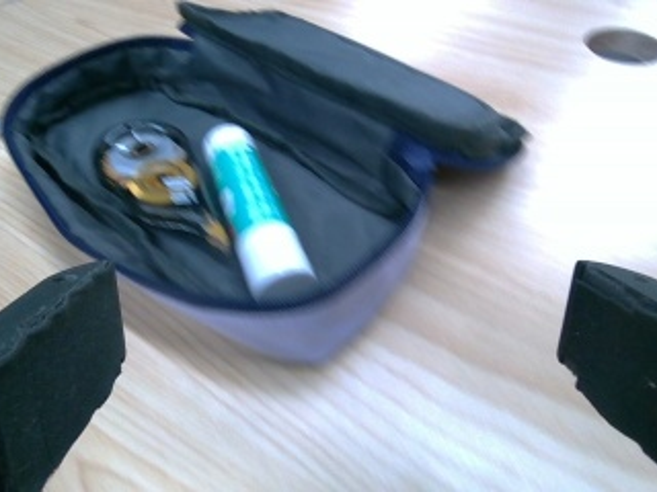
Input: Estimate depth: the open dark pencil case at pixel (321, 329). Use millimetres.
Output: 164
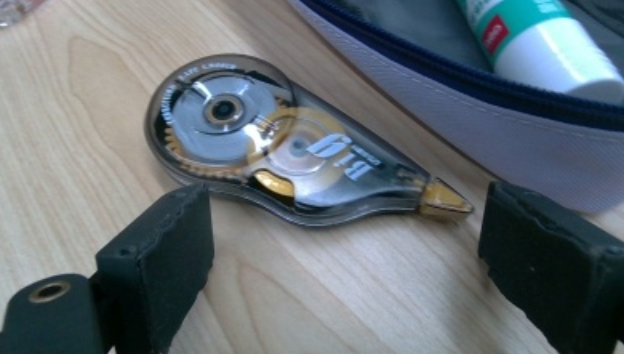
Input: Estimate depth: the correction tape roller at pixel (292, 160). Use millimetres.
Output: 101
